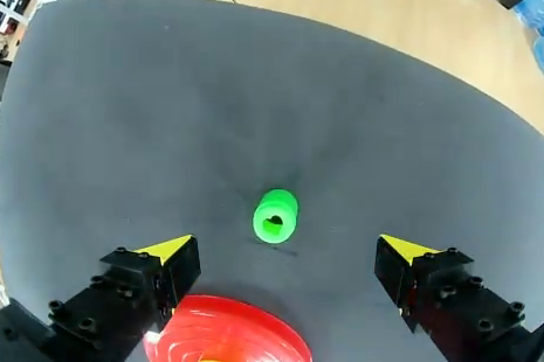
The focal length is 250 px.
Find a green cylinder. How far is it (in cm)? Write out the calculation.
Position in the image: (275, 218)
Edges: (254, 216), (296, 216)
Size in pixels = 296 - 254 = 42 px
Real size: about 2.3 cm
Distance = focal length * real size / size in pixels = 250 * 2.3 / 42 = 13.7 cm
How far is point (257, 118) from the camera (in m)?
0.183
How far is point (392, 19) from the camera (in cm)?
89.1
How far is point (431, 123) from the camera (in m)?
0.183
